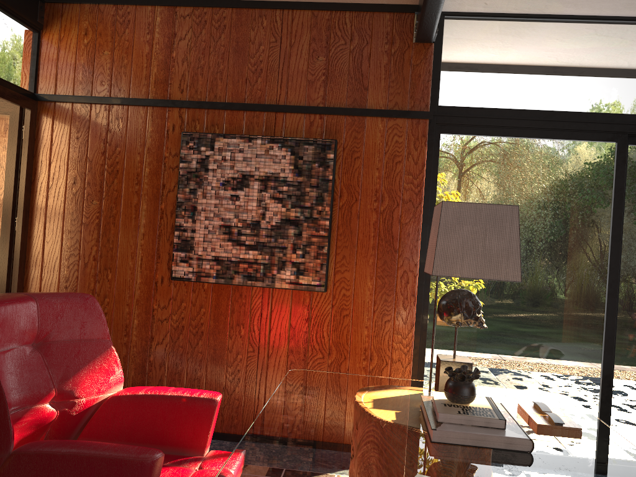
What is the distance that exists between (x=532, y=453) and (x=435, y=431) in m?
0.27

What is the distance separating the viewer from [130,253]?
130 inches

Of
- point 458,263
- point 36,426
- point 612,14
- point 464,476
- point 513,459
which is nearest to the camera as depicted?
point 464,476

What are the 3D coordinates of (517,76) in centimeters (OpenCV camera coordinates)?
(115, -93, 317)

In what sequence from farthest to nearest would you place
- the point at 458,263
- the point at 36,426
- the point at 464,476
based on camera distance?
the point at 458,263 → the point at 36,426 → the point at 464,476

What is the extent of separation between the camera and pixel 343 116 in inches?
125

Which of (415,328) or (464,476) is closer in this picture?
(464,476)

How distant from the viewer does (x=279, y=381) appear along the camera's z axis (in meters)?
3.19

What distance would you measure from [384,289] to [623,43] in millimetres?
1937

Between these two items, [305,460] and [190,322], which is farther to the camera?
[190,322]

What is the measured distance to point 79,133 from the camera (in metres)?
3.34

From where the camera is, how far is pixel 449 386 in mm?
1736

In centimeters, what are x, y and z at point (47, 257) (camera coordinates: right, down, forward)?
(-164, 12, 335)

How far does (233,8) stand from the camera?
326cm

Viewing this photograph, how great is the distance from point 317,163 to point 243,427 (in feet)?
5.21

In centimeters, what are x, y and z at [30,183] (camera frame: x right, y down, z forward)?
(-175, -34, 336)

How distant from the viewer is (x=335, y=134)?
3184 millimetres

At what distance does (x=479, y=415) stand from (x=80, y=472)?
1.09 m

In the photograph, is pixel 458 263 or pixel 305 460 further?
pixel 458 263

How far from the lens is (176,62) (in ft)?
10.8

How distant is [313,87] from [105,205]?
143 centimetres

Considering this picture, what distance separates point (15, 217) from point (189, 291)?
1.16 meters

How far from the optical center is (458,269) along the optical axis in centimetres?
198
